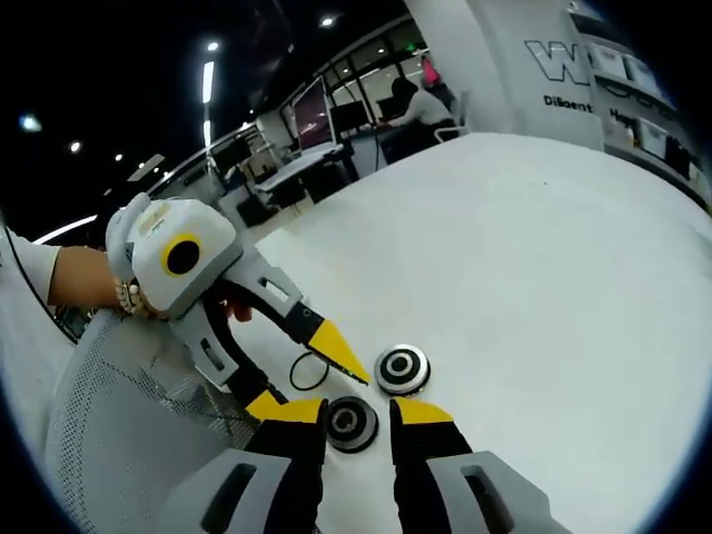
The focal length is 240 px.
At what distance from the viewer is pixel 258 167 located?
362.6cm

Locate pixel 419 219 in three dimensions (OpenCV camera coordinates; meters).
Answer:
(0.096, -0.101, 0.355)

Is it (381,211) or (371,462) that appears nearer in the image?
(371,462)

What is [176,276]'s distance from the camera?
4.24 inches

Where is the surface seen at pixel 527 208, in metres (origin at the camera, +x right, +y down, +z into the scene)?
(0.265, -0.117, 0.287)

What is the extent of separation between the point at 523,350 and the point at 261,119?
19.412 ft

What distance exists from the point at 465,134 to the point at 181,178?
5.542m

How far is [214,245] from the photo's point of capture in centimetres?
12.4

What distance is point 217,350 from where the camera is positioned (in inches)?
5.13

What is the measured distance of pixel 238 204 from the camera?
3.241m

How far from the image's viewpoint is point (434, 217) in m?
0.346

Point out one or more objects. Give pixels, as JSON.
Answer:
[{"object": "ring", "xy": [308, 372]}]

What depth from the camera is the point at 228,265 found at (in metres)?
0.149

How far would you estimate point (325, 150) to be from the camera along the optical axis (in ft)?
2.078

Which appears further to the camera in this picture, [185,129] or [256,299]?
[185,129]

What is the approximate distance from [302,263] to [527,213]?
0.369 meters

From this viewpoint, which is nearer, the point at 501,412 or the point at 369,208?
the point at 501,412

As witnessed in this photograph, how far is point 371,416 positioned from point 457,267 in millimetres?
183
